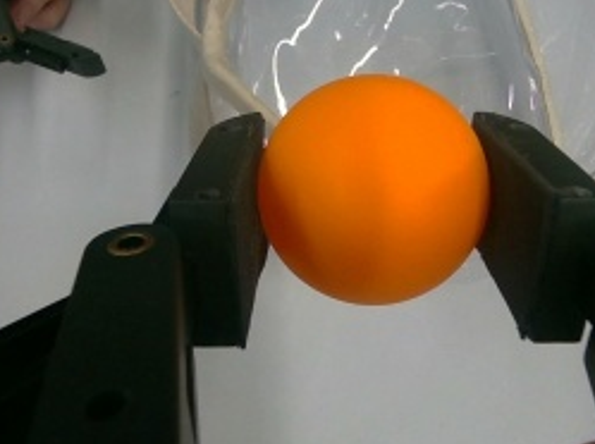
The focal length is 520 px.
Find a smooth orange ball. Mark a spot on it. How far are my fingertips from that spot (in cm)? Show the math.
Where the fingertips would meet: pixel (372, 197), depth ≈ 11.2 cm
Smooth orange ball: pixel (373, 187), depth ≈ 8.7 cm
Forward = object depth - fingertip depth = 8.7 - 11.2 = -2.5 cm
Right of the fingertips ≈ -0.2 cm
Down from the fingertips ≈ -0.3 cm
Straight-line distance = √(forward² + right² + down²) = √((-2.5)² + (-0.2)² + (-0.3)²) = 2.5 cm
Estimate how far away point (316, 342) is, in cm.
31.9
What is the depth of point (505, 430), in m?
0.306
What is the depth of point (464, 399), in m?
0.311
